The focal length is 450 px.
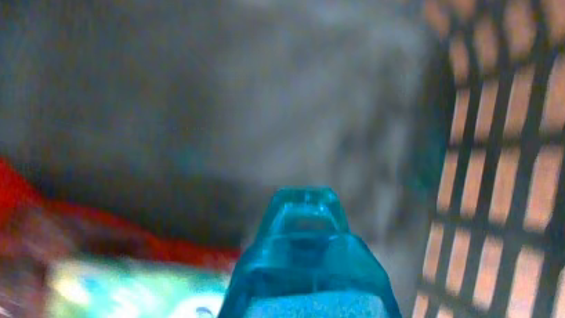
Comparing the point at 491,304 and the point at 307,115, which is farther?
the point at 307,115

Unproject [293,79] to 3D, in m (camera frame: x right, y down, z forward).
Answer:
(0.006, -0.041, 0.240)

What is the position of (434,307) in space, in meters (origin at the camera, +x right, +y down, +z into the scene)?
(0.072, 0.070, 0.204)

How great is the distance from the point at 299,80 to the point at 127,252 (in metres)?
0.121

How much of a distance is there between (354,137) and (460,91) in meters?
0.058

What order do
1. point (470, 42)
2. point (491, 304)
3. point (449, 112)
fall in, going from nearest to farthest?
1. point (491, 304)
2. point (470, 42)
3. point (449, 112)

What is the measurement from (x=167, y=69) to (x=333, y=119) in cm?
9.0

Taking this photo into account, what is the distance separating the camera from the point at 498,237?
0.169 m

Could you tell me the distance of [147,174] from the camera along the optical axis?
23.7 cm

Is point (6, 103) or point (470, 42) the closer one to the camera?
point (470, 42)

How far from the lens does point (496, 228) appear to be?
171mm

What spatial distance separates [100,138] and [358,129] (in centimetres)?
13.4

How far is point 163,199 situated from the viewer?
0.236m

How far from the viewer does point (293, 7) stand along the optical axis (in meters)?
0.240

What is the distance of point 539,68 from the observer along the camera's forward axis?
0.525 ft

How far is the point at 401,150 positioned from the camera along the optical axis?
0.788 feet

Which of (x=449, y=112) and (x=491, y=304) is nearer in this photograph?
(x=491, y=304)

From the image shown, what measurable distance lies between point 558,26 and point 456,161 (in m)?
0.078

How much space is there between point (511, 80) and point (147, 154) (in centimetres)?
17.5

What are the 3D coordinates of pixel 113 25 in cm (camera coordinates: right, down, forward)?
(-8.5, -6.7, 23.8)

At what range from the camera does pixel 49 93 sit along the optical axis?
236 millimetres

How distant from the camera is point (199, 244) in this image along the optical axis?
9.30 inches

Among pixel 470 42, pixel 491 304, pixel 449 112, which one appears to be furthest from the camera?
pixel 449 112
